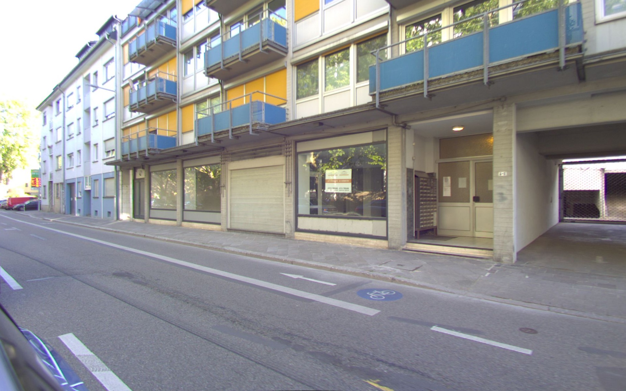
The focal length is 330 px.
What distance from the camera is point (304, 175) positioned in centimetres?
1158

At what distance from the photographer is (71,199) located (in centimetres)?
3198

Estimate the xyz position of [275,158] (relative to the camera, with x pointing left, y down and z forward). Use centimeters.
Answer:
(120, -130, 1197)

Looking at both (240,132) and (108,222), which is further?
(108,222)

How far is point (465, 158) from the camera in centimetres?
985

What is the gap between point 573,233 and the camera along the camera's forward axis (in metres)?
12.0

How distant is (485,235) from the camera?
951 cm

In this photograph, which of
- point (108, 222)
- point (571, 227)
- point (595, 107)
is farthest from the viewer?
point (108, 222)

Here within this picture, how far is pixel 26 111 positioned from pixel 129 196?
8243 centimetres

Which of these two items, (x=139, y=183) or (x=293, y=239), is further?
(x=139, y=183)

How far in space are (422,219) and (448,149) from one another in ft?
8.56

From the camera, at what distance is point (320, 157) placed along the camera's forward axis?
1236 centimetres

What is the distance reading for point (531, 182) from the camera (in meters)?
9.53

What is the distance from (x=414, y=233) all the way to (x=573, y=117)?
4.30 m

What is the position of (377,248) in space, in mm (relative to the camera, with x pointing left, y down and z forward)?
(-1962, 1469, 9158)

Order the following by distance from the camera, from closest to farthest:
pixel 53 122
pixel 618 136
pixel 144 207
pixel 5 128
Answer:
pixel 618 136
pixel 144 207
pixel 53 122
pixel 5 128

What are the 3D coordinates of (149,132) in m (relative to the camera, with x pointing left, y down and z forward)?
(9.37, -3.54, 19.21)

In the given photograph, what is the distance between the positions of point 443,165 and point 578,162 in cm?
1149

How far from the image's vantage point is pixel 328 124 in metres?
9.68

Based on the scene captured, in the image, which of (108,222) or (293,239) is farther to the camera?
(108,222)

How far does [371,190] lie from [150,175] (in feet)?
42.7

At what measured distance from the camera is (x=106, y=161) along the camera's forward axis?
2394 cm

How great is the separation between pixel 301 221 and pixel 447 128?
5.32 metres
